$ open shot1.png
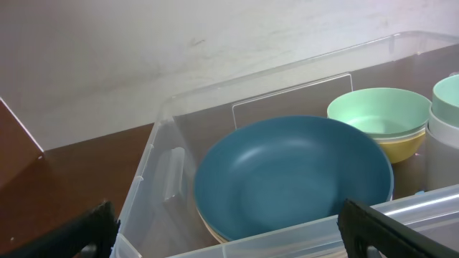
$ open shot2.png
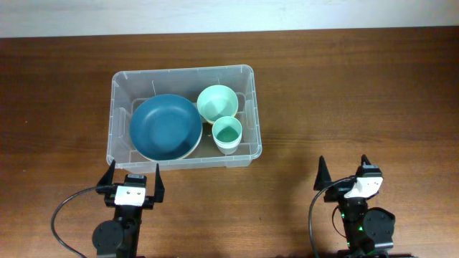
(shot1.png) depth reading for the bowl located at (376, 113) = 36.0 centimeters
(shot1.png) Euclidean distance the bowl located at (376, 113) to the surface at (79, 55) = 65.0 centimeters
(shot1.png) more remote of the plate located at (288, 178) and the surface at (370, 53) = The surface at (370, 53)
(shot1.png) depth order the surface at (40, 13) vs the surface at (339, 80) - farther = The surface at (40, 13)
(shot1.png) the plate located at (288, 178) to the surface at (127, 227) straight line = 19.9 centimeters
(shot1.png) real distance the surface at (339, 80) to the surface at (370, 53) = 5.7 centimeters
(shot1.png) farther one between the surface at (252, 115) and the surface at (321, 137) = The surface at (252, 115)
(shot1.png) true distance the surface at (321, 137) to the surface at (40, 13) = 64.9 centimeters
